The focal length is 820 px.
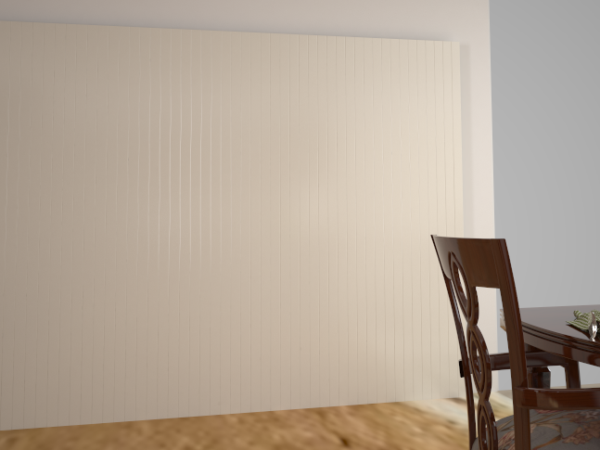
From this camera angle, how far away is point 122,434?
3.93m

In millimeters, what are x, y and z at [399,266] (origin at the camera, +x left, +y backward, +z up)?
(-534, -4419, -223)

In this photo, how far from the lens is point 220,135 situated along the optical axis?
4.24 m

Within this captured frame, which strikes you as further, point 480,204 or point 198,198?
point 480,204

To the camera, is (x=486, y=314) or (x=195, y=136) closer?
(x=195, y=136)

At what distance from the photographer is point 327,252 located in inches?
171

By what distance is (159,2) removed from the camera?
167 inches

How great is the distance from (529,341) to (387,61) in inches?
116

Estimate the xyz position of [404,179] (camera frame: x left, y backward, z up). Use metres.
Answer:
(-0.57, -4.42, 0.25)

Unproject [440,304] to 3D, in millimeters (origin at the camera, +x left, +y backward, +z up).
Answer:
(-761, -4462, -431)

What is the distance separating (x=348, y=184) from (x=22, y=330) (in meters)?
1.74

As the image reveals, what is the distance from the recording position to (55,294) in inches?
162

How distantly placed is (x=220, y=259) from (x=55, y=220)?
2.69ft

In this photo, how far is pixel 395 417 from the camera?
408cm

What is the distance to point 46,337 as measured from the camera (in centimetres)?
411

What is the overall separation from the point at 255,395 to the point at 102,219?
1.17 metres

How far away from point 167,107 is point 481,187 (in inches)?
70.2

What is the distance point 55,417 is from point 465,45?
2.88 meters

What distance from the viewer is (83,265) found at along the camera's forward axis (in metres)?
4.13

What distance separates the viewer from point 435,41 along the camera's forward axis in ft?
14.6
